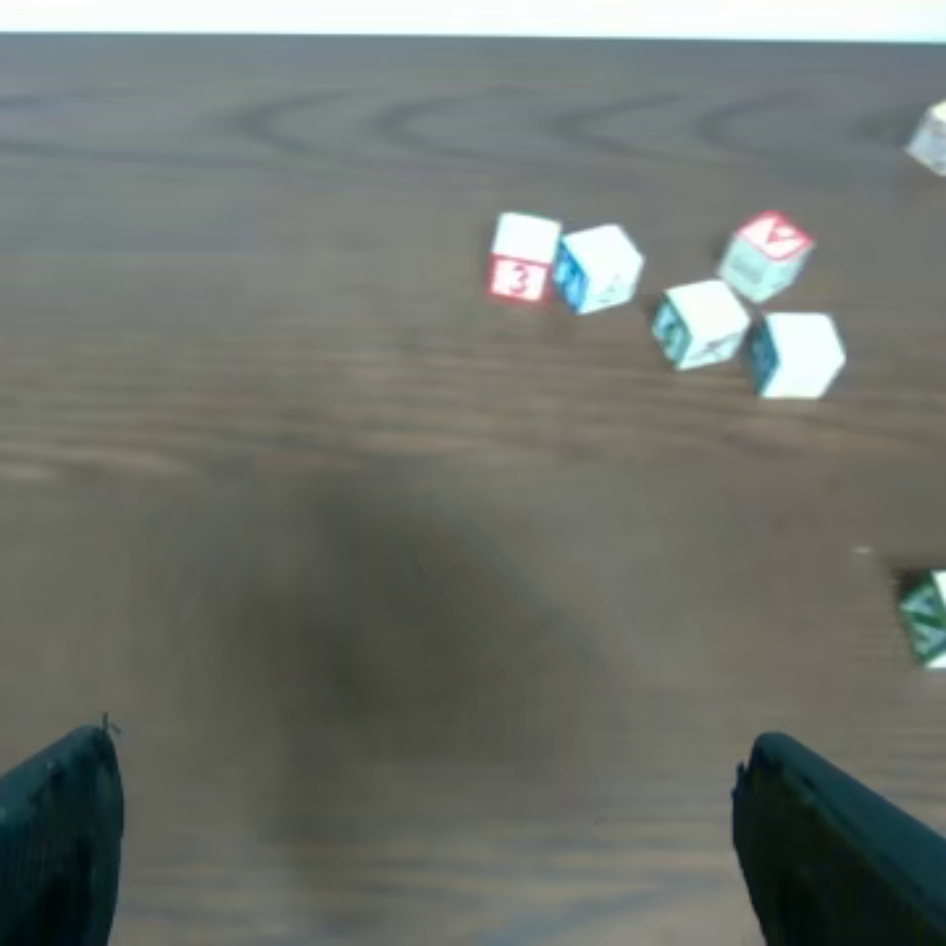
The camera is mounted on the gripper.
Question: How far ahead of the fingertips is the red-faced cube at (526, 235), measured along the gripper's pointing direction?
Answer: 368 millimetres.

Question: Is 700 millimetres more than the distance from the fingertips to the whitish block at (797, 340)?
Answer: Yes.

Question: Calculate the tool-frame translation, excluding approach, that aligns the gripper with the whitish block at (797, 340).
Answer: 172 millimetres right; 47 millimetres down.

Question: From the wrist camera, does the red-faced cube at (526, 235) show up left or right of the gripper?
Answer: Right.

